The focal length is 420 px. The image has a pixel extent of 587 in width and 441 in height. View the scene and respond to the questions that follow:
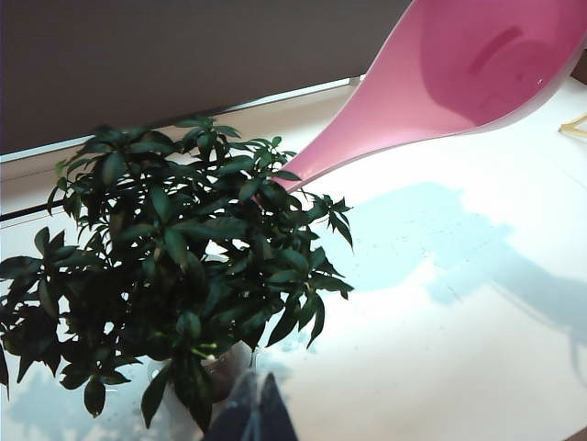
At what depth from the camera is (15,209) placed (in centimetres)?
64.4

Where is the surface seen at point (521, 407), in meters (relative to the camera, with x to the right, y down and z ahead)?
(0.245, 0.207, 0.465)

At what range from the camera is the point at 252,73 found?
77.2 centimetres

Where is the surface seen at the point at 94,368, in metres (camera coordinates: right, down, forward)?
(-0.137, 0.098, 0.279)

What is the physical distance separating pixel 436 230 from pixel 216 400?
0.389 metres

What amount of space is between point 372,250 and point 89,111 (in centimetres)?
52.1

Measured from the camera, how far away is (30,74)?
621 mm

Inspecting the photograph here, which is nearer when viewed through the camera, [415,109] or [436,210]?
[415,109]

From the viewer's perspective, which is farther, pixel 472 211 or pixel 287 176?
pixel 472 211

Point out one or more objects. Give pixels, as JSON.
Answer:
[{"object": "spout", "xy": [330, 156]}]

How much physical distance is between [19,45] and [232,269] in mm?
555

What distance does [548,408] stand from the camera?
1.525 feet

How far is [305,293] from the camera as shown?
0.257m

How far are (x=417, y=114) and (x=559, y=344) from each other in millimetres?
364

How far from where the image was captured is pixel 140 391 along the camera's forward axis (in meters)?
0.470

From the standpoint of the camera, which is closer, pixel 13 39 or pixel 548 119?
pixel 13 39

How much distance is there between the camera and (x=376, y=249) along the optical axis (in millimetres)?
606

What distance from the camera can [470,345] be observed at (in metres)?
0.512
